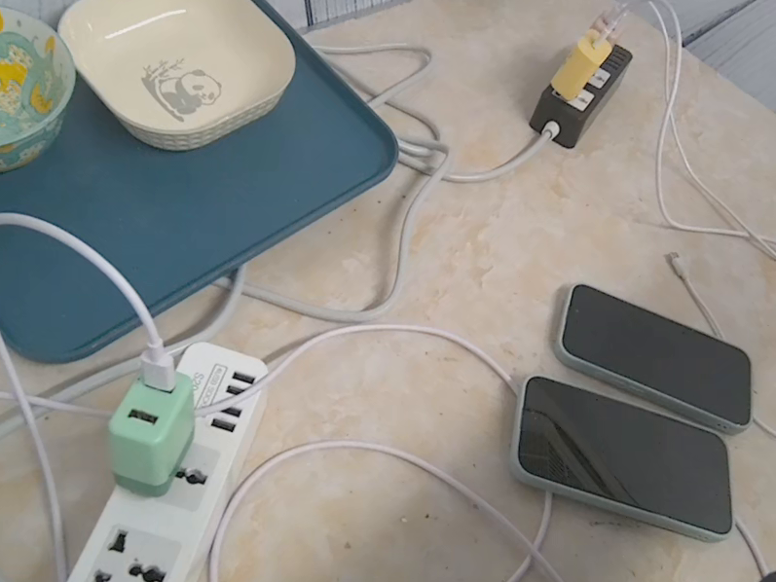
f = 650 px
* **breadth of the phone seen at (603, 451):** 7.0 centimetres
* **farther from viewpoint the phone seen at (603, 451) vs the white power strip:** the phone
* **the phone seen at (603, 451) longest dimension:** 14.4 centimetres
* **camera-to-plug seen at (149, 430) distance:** 28.7 centimetres
